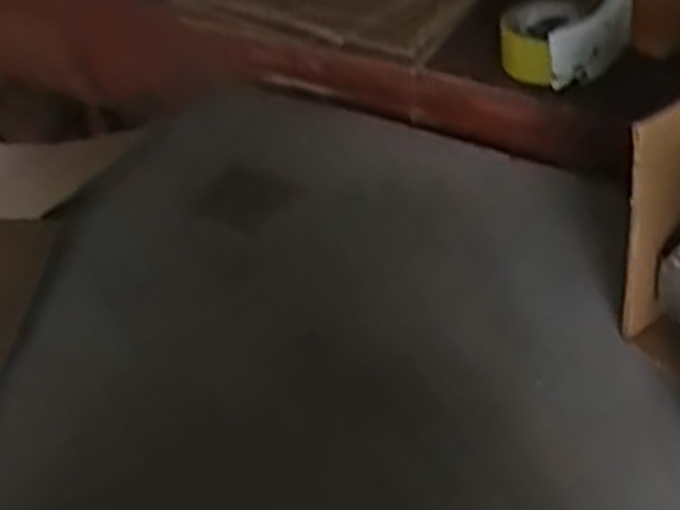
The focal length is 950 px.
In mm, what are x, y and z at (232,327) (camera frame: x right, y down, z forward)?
(-81, 55, 721)

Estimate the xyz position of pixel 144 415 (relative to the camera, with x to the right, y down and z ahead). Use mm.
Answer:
(-141, 116, 687)

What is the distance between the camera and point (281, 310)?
2.425 feet

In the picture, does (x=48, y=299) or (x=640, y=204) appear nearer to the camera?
(x=640, y=204)

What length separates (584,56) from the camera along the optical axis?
0.908m

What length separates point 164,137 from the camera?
1.033 metres

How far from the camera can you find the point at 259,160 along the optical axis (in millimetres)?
970

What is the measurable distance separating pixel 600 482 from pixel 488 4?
2.015 ft

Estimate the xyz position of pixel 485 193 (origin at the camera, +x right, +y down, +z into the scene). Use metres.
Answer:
(0.141, -0.060, 0.920)

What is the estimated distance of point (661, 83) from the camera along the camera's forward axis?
3.029 ft

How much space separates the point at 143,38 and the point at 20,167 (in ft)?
0.774

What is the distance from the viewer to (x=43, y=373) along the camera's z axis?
76.0 cm

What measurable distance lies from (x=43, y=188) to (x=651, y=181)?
2.507 feet

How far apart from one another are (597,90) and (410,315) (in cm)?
32.3

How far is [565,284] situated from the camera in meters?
0.814

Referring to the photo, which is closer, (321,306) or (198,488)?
(198,488)

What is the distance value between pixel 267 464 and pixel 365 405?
0.083 metres

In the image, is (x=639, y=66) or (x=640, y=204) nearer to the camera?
(x=640, y=204)

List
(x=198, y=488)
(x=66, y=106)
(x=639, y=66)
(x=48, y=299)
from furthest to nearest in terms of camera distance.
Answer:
1. (x=66, y=106)
2. (x=639, y=66)
3. (x=48, y=299)
4. (x=198, y=488)

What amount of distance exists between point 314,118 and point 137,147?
19.4 cm

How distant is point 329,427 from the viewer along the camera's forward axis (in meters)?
0.662

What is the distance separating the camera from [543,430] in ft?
2.262

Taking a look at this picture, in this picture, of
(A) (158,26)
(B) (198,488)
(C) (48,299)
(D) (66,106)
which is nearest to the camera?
(B) (198,488)
